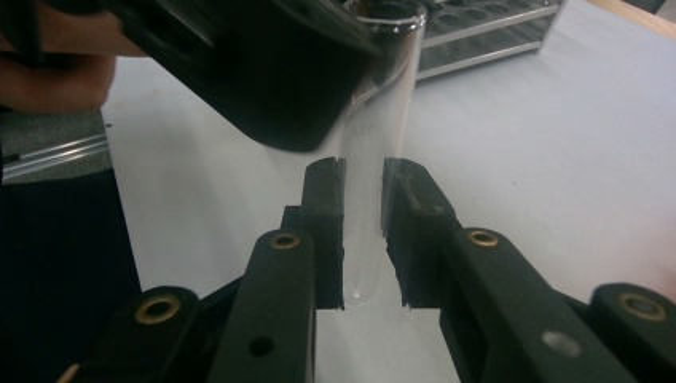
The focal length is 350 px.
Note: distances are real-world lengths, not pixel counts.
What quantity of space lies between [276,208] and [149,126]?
113 millimetres

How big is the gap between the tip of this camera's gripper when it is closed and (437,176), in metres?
0.116

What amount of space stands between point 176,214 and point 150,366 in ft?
0.505

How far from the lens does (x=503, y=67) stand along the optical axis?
0.961ft

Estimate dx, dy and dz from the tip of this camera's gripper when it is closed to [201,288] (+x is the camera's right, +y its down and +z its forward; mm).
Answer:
(-73, 39, 52)

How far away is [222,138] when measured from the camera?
0.747ft

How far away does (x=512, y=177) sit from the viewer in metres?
0.216

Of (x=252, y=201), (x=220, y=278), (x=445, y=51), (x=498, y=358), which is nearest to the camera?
(x=498, y=358)

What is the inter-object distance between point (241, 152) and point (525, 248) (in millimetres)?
174

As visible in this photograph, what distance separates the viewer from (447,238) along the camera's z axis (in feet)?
0.255

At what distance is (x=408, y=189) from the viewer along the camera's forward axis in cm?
8.6

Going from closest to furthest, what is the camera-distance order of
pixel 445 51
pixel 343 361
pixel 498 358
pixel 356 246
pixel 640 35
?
1. pixel 498 358
2. pixel 356 246
3. pixel 343 361
4. pixel 445 51
5. pixel 640 35

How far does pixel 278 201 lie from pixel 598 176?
0.665 ft

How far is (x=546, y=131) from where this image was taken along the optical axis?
245 millimetres

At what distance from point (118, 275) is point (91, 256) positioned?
29 millimetres

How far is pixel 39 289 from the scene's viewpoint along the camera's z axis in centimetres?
20.4

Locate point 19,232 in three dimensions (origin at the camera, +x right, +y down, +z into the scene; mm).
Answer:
(-212, 27, 229)

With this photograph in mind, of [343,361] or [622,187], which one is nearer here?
[343,361]

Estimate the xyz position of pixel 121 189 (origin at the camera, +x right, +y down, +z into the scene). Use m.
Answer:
(-0.124, -0.001, 0.199)

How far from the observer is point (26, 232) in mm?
230

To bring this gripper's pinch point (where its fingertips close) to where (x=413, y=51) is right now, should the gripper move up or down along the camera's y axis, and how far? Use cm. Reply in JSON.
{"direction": "up", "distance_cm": 3.5}

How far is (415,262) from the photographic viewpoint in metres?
0.080

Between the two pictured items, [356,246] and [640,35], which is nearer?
[356,246]

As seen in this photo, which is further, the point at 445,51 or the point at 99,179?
the point at 99,179

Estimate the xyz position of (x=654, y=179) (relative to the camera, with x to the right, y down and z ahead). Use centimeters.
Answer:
(20.3, -0.7, 22.0)

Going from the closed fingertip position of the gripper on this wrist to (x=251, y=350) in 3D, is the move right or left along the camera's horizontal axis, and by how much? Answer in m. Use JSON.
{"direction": "left", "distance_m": 0.021}
